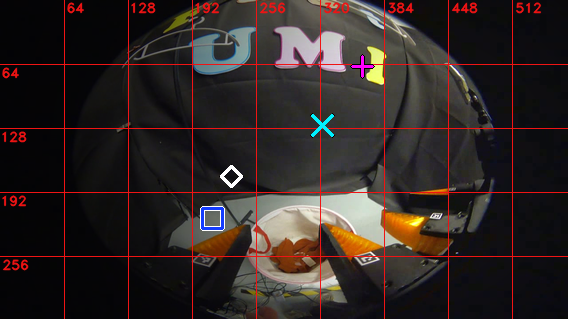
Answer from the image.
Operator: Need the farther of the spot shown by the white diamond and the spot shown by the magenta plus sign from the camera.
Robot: The spot shown by the white diamond.
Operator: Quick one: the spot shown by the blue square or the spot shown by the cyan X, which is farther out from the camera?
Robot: The spot shown by the blue square.
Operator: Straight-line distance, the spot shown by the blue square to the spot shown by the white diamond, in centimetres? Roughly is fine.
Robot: ~64 cm.
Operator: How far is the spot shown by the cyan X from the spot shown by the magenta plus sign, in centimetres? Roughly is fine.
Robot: ~43 cm.
